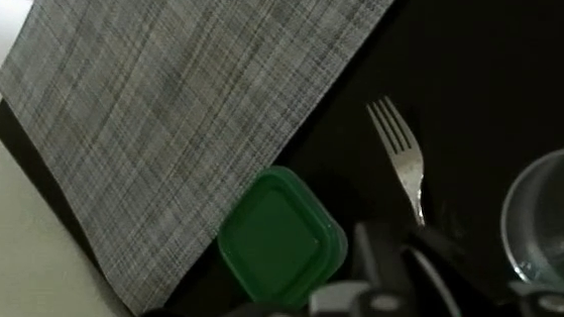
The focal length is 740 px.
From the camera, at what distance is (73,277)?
678 mm

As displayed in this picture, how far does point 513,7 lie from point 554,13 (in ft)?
0.085

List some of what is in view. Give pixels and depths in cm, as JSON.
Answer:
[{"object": "fork", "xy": [409, 167], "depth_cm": 49.7}]

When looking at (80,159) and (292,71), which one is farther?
(80,159)

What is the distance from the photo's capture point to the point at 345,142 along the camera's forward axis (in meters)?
0.531

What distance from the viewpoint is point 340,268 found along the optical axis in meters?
0.521

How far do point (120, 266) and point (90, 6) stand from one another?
244 mm

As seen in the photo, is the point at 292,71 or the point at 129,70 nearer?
the point at 292,71

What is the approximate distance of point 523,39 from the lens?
456mm

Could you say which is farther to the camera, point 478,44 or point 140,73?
point 140,73

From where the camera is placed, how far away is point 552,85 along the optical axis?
0.444 m

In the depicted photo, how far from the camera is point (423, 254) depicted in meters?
0.157

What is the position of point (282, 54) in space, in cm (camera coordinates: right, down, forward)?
(0.0, -7.7, 55.2)

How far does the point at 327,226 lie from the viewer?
19.67 inches

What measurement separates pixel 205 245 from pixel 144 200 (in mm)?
84

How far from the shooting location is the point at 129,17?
2.163 feet

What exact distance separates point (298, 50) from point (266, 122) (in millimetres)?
59

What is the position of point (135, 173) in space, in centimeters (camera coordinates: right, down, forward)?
(-13.1, 1.3, 65.8)
